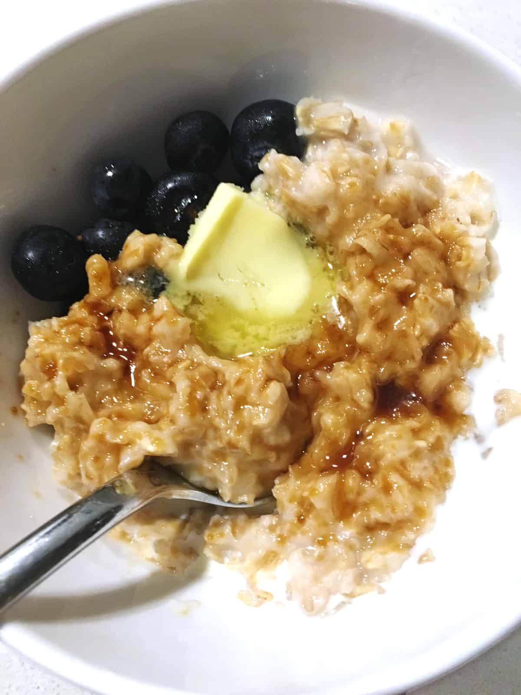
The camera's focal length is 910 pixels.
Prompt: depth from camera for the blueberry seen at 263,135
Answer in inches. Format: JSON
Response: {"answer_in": 7.2}

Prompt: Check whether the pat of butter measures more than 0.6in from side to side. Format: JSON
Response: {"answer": true}

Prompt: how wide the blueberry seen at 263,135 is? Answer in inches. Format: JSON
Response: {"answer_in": 0.7}

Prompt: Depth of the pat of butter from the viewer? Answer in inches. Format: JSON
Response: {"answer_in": 7.2}

